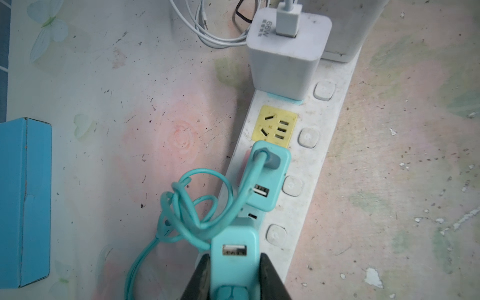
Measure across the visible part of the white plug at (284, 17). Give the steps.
Real size ≈ 1.3 cm
Opposite edges: (276, 16), (299, 19)
Size in the image = √((299 − 276)² + (19 − 16)²) = 23 px
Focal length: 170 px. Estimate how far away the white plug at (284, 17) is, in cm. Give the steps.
Depth = focal length × real size ÷ size in the image = 170 × 1.3 ÷ 23 = 9.6 cm
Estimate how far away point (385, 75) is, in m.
0.162
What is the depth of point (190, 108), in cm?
19.8
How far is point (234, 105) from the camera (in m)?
0.188
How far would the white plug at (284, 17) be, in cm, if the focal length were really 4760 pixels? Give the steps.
Depth = focal length × real size ÷ size in the image = 4760 × 1.3 ÷ 23 = 269.0 cm
